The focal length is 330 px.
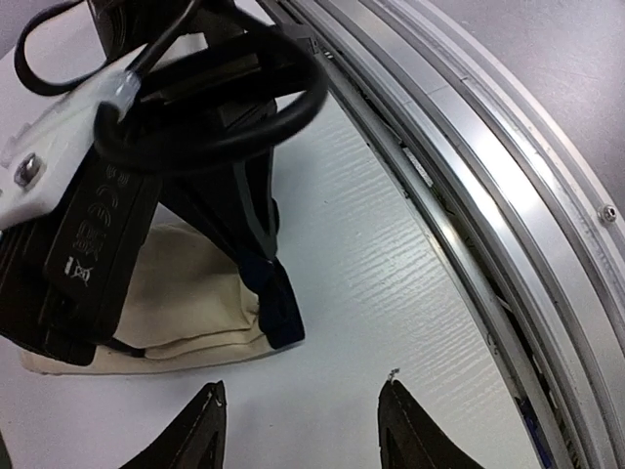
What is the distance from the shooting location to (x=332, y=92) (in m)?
0.21

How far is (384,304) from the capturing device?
0.531ft

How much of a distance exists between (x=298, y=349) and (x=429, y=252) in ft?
0.28

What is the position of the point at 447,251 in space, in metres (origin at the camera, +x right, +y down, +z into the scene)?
(0.077, 0.012, 0.167)

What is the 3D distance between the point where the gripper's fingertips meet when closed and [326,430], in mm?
72

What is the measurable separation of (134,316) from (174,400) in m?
0.05

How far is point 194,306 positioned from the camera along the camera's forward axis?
0.541 ft

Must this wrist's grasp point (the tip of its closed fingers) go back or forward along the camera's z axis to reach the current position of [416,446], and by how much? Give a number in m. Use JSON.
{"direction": "back", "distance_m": 0.034}

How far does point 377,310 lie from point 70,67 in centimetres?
40.4

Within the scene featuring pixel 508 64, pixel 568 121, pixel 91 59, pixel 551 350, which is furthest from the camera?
pixel 91 59

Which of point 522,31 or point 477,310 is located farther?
point 522,31

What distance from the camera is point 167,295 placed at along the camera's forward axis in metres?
0.17

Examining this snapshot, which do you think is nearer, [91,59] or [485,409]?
[485,409]

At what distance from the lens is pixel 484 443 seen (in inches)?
5.06

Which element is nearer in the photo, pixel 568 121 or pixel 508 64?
pixel 568 121

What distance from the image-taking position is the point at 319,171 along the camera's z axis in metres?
0.19

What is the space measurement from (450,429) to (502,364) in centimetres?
4.3

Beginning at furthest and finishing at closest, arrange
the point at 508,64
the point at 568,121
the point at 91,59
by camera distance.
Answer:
the point at 91,59 > the point at 508,64 > the point at 568,121

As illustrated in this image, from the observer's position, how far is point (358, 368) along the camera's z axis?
153 mm

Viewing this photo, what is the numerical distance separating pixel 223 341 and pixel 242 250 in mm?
50

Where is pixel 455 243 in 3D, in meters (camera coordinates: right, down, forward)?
(0.081, 0.008, 0.165)

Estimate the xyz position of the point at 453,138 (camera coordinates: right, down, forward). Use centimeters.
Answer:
(8.6, -5.2, 17.3)

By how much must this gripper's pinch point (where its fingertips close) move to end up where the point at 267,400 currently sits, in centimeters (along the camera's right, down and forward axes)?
(-1.8, 3.5, 6.1)

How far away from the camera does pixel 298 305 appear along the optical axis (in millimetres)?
168

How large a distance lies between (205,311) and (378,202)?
109mm

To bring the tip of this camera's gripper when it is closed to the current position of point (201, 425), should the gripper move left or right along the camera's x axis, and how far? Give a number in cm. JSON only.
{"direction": "left", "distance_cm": 2.5}

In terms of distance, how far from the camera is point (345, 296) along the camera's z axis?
0.17m
